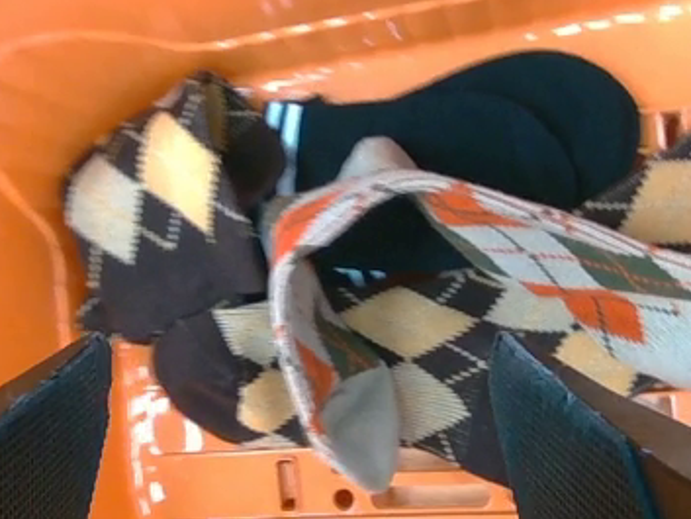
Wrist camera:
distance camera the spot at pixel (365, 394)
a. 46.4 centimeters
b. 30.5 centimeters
b. 30.5 centimeters
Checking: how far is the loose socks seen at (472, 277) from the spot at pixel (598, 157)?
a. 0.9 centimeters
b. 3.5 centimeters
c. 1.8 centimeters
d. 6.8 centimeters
d. 6.8 centimeters
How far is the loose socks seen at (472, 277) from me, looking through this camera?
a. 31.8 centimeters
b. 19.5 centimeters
a. 31.8 centimeters
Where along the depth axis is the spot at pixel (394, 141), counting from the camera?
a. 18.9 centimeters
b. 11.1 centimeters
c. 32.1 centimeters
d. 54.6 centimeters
c. 32.1 centimeters
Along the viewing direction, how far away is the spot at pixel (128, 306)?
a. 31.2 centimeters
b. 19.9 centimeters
a. 31.2 centimeters
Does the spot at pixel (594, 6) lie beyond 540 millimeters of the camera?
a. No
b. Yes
a. No
